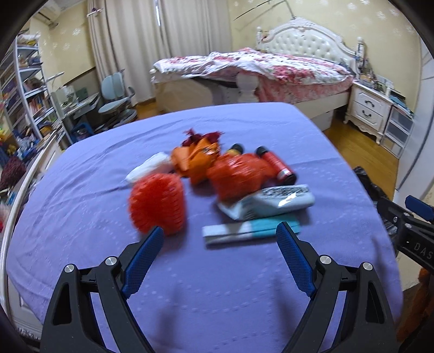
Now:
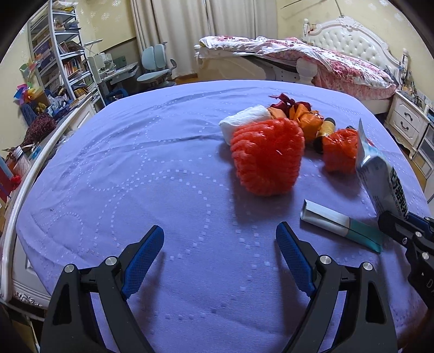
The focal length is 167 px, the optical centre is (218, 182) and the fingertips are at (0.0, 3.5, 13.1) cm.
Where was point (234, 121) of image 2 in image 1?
[133, 177]
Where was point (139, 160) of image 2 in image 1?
[81, 212]
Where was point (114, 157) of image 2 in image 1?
[66, 209]
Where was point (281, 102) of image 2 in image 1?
[188, 138]
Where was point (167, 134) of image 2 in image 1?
[100, 185]
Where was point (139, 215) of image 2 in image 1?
[81, 257]
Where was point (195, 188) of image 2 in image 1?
[112, 235]
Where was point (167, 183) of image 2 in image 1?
[96, 231]
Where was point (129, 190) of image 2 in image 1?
[75, 237]
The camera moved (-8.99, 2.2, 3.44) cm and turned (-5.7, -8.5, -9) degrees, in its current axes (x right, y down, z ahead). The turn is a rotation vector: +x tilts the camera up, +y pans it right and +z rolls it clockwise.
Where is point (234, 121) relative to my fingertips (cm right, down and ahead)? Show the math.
In image 1: (133, 177)
Lens distortion: too large to triangulate
Depth by eye ≈ 16.4 cm
Right of the camera ≈ 1.7 cm
Down from the camera ≈ -6.3 cm
Offset = (right, down, depth) - fingertips = (1.7, -6.3, 16.4) - (0.0, 3.5, 13.1) = (1.7, -9.8, 3.3) cm
Between the fingers? no
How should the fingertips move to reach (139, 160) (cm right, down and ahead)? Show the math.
In image 1: (81, 212)
Lens distortion: too large to triangulate
Depth by eye ≈ 19.4 cm
Right of the camera ≈ -10.0 cm
Down from the camera ≈ -2.8 cm
Offset = (right, down, depth) - fingertips = (-10.0, -2.8, 19.4) - (0.0, 3.5, 13.1) = (-10.0, -6.3, 6.3) cm
Between the fingers? no
